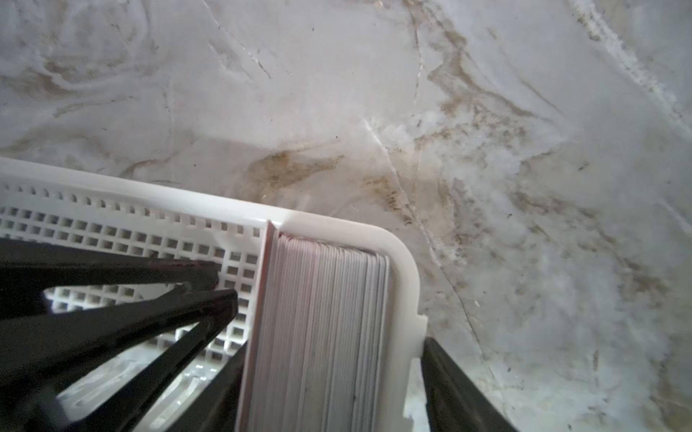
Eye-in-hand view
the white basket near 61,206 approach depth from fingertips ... 2.9 in
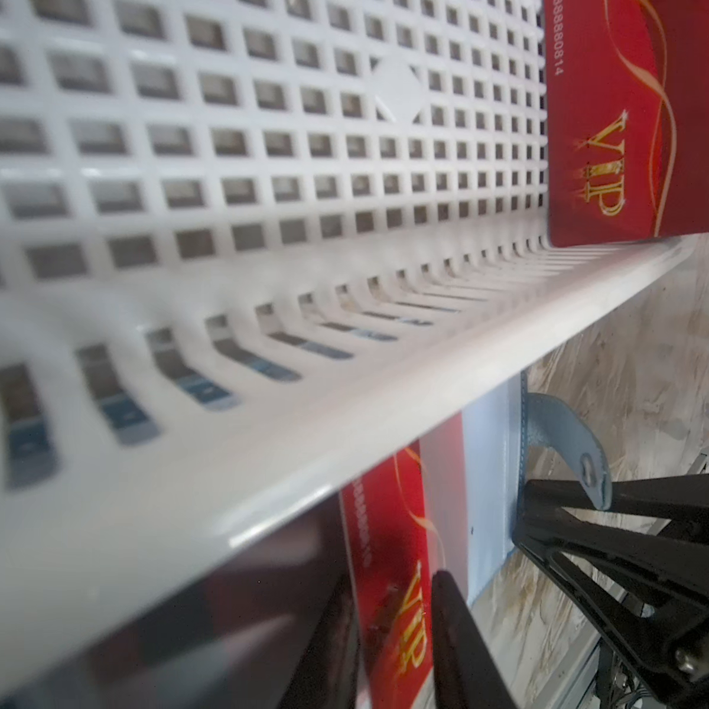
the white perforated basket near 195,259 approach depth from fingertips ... 0.4 in
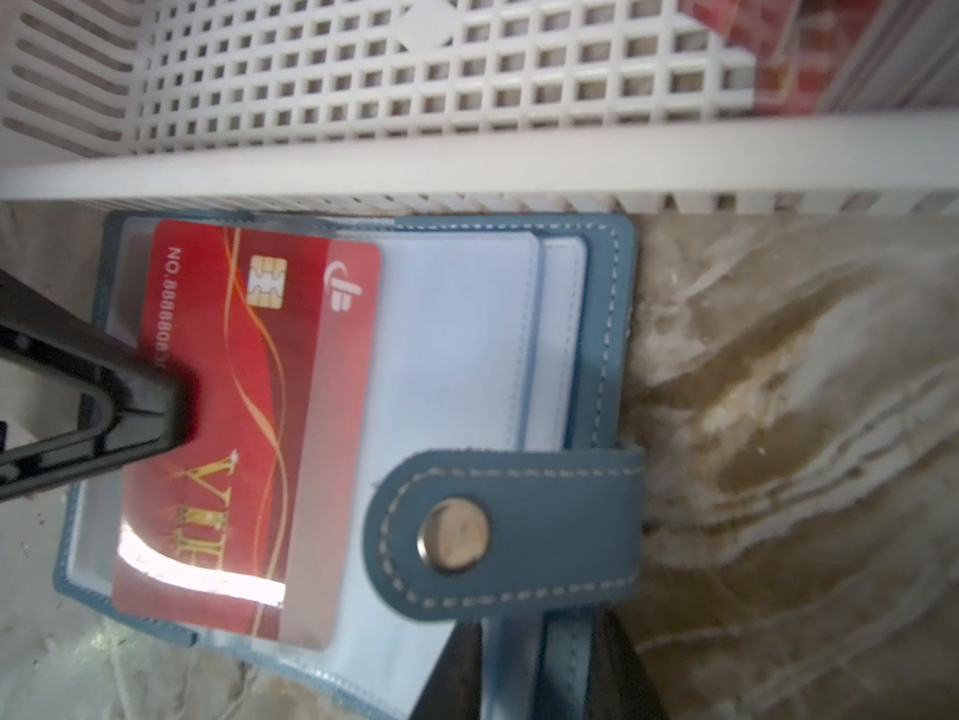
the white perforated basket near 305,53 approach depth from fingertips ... 3.8 in
